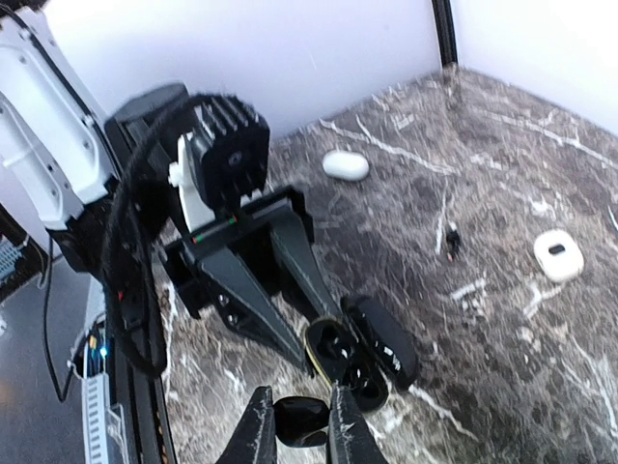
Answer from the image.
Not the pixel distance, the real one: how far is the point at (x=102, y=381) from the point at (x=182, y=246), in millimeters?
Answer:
279 mm.
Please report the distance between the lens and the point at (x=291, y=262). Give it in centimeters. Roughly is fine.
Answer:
18 cm.
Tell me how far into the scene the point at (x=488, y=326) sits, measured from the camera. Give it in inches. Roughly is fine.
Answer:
10 in.
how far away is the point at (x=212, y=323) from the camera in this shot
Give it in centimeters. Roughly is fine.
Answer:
35 cm.
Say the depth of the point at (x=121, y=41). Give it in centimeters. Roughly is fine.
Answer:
42 cm.
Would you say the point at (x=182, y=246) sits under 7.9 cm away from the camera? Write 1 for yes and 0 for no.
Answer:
0
